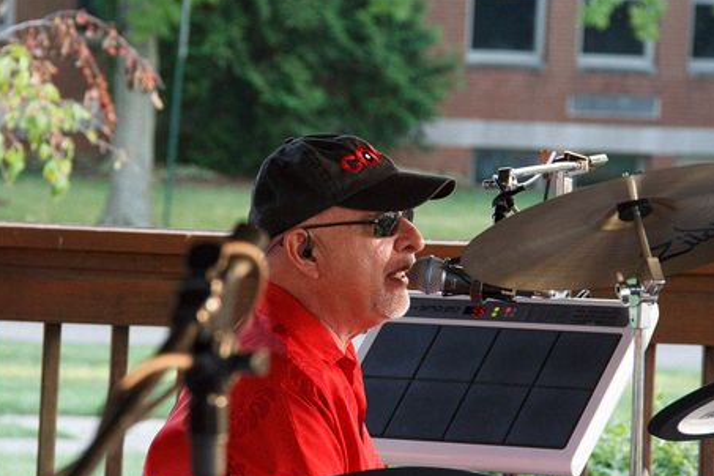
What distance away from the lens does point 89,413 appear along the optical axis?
1563cm

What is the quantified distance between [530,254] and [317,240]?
12.9 inches

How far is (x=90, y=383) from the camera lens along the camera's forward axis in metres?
17.4

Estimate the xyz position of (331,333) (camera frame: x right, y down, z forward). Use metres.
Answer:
(-0.04, 0.14, 4.23)

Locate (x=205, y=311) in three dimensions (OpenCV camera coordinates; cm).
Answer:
(-11, 5, 200)

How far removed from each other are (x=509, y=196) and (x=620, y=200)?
0.73 m

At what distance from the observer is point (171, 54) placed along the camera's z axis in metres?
38.0

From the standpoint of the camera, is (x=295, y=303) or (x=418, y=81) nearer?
(x=295, y=303)

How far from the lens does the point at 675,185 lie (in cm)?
412

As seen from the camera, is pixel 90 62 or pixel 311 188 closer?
pixel 311 188

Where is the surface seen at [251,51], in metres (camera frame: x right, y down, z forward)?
(-1.45, -2.57, 38.49)

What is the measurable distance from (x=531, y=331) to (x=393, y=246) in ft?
1.62

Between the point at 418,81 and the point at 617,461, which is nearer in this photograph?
the point at 617,461

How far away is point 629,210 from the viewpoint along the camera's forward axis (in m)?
4.20

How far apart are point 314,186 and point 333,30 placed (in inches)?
1327

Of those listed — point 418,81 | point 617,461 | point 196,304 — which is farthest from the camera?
point 418,81

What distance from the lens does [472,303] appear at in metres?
4.99

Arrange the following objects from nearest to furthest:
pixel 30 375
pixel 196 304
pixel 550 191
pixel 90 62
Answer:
pixel 196 304
pixel 550 191
pixel 90 62
pixel 30 375

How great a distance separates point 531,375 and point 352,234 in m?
0.52

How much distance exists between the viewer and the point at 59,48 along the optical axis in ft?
33.6

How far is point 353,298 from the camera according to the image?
4258 mm

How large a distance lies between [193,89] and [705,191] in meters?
33.5

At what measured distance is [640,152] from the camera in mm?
39198
